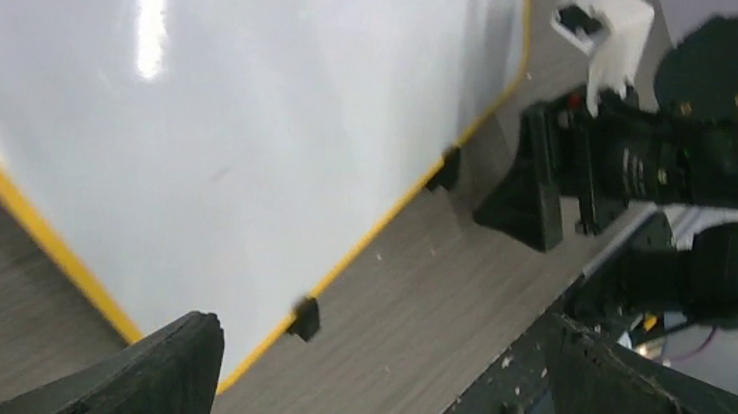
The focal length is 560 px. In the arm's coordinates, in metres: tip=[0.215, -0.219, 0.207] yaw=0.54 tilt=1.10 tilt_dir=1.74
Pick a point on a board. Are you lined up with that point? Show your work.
Board: at (202, 99)
Where the gripper would land if it went straight down: (177, 318)
Error right in the image ~ -0.027 m (as if seen from straight overhead; perspective puts the point's pixel right of the landing spot)
Error up in the image ~ 0.079 m
Image right, in the arm's axes = (cos(yaw), sin(yaw)) = (cos(0.54), sin(0.54)) = (0.858, 0.514)
Image up, in the arm's axes = (-sin(yaw), cos(yaw)) = (-0.514, 0.858)
Move = error right * image right + error up * image up = -0.027 * (0.858, 0.514) + 0.079 * (-0.514, 0.858) = (-0.064, 0.054) m
Goal = tip + move = (0.215, -0.219) + (-0.064, 0.054) = (0.151, -0.165) m
Distance to move = sqrt((-0.064)**2 + 0.054**2) = 0.084 m
Lined up (within 0.02 m)? 0.084 >= 0.02, so no
